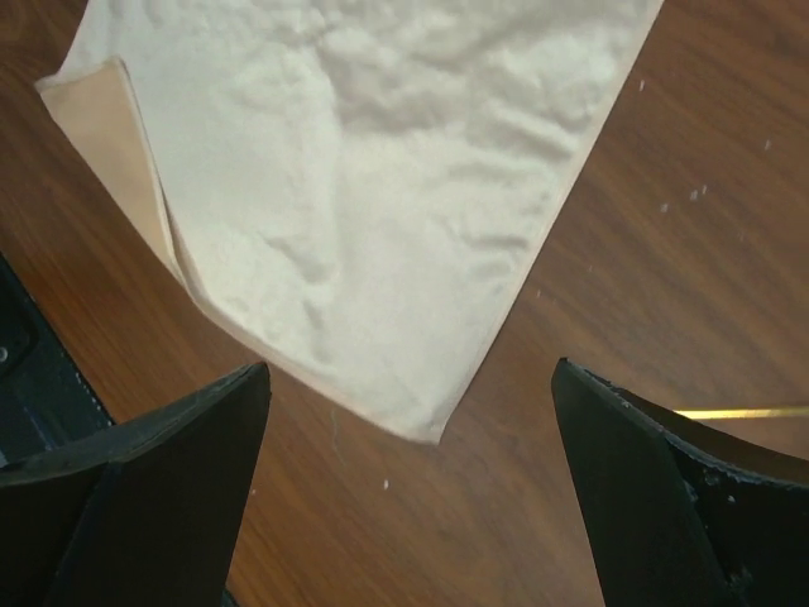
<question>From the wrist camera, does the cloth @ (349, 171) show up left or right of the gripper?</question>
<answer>Left.</answer>
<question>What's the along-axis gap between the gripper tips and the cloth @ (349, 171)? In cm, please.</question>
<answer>24.8 centimetres.</answer>
